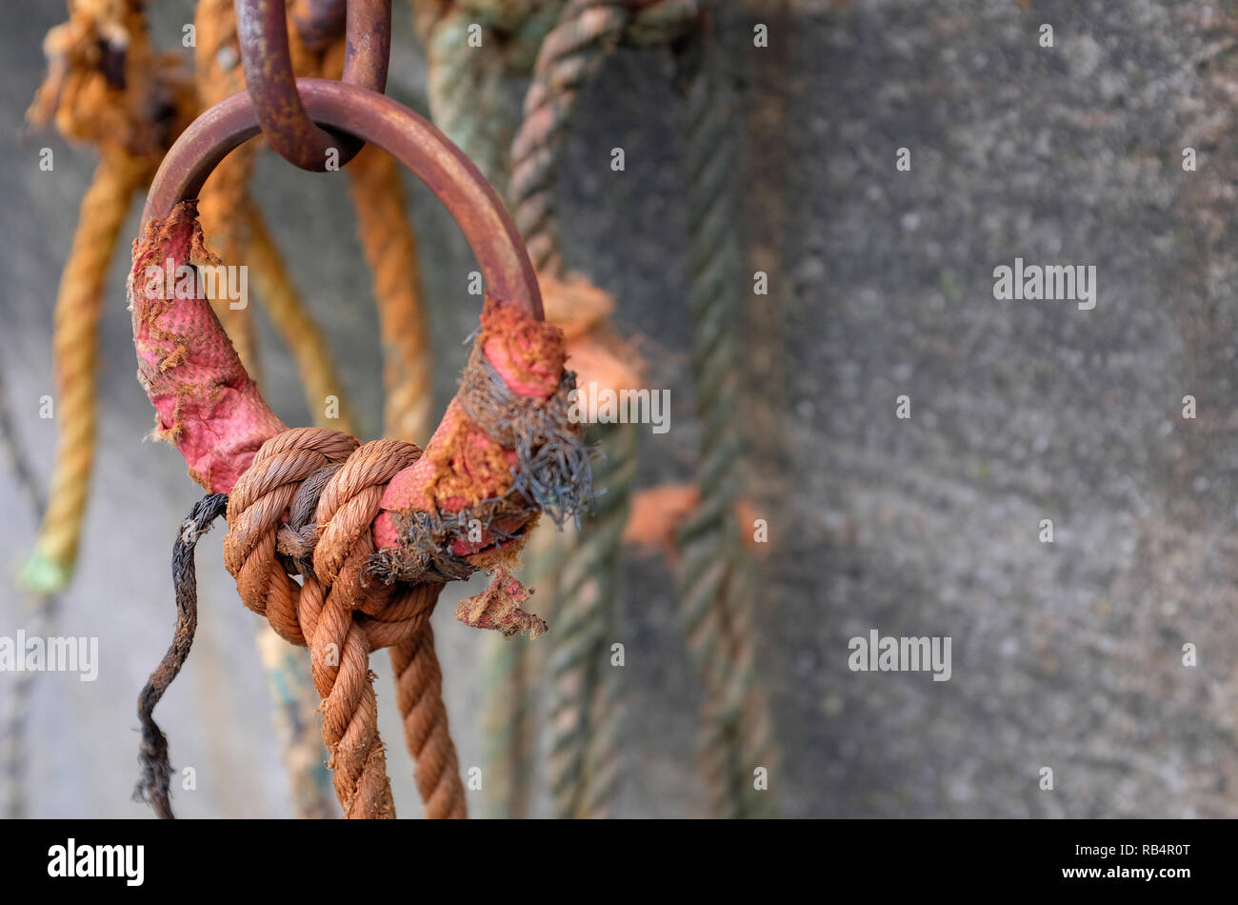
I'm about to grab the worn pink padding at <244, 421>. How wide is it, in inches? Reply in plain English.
The breadth of the worn pink padding at <244, 421> is about 4.0 inches.
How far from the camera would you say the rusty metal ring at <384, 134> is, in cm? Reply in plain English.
The depth of the rusty metal ring at <384, 134> is 29.3 centimeters.
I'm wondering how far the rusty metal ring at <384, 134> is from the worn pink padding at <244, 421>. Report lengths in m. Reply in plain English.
The segment joining the worn pink padding at <244, 421> and the rusty metal ring at <384, 134> has a length of 0.090 meters.
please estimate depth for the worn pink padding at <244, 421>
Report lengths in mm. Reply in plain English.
The worn pink padding at <244, 421> has a depth from the camera of 331 millimeters.
